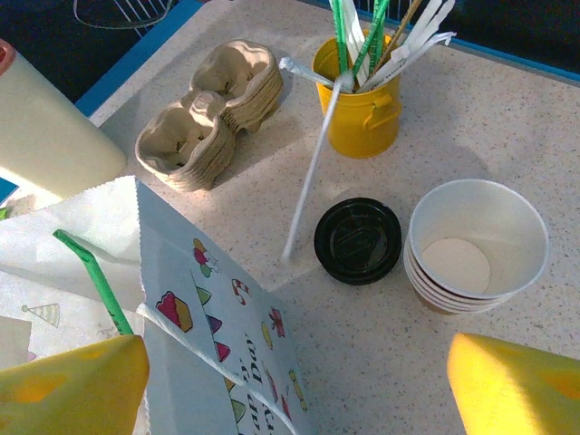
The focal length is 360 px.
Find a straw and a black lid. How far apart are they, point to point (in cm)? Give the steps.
Straw: at (85, 256), depth ~ 19.6 cm
Black lid: at (357, 236), depth ~ 38.2 cm
Offset in the image plane ~ 18.6 cm
Depth offset = 38.2 - 19.6 = 18.6 cm
Distance = sqrt(offset in the image plane**2 + depth offset**2) = sqrt(18.6**2 + 18.6**2) = 26.3 cm
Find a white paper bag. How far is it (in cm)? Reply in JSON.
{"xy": [204, 330], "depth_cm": 17.4}
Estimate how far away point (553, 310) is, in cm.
33.4
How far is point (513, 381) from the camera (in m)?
0.07
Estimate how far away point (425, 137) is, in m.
0.44
